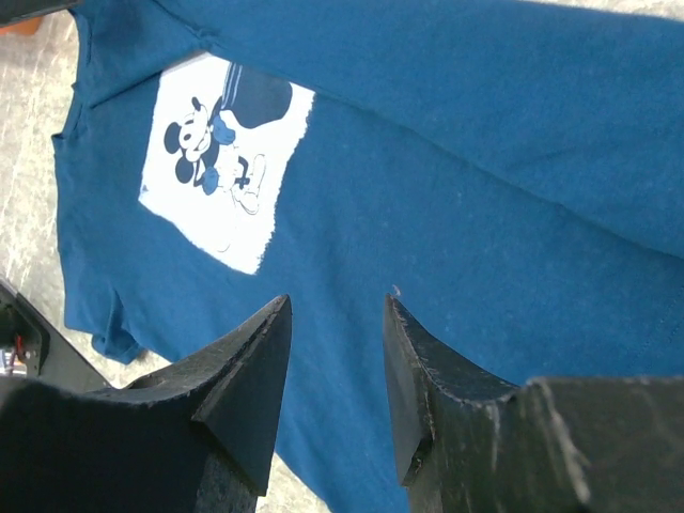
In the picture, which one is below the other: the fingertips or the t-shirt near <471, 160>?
the fingertips
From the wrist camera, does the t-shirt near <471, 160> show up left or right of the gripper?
right
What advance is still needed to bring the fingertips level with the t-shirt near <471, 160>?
about 10.4 cm
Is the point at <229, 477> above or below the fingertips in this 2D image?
below
